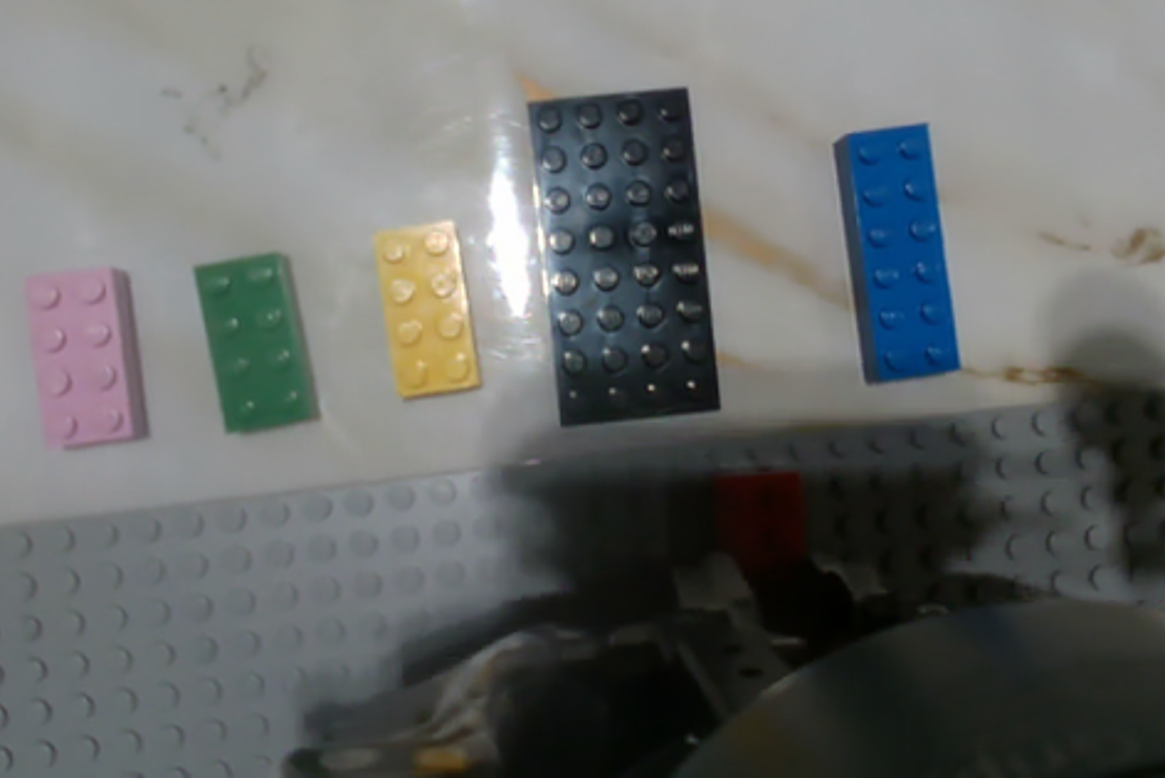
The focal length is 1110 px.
Operator: I need the baseplate near (x=124, y=643) at the small red Lego block near (x=761, y=507). Do I move it left or right in the picture?
Robot: right
Operator: is the baseplate near (x=124, y=643) down or up from the small red Lego block near (x=761, y=507) in the photo? one word answer
Robot: down
Operator: Does the width of the small red Lego block near (x=761, y=507) fall short of 40 mm? Reply YES or NO.
Robot: YES
